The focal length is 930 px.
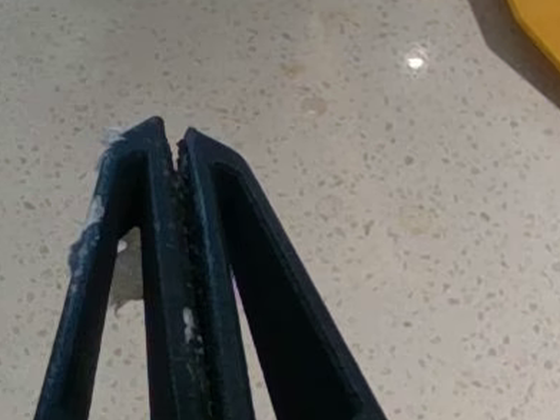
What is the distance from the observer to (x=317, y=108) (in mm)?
450

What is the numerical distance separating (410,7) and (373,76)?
0.05 m

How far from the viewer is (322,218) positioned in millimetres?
422

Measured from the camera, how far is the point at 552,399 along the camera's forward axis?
0.40 metres

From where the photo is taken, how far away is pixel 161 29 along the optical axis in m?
0.46

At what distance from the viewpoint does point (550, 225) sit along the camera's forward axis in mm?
439

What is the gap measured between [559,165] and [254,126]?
0.14 meters

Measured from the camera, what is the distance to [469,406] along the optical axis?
39.2 cm

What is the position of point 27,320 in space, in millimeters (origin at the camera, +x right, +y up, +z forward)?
(-106, -46, 375)

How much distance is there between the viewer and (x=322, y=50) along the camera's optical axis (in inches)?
18.43

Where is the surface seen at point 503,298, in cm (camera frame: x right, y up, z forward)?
(9.1, -3.7, 41.8)

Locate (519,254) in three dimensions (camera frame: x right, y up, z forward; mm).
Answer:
(100, -19, 429)

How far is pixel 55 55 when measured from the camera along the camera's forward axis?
44.1 centimetres

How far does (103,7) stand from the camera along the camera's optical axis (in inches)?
18.14
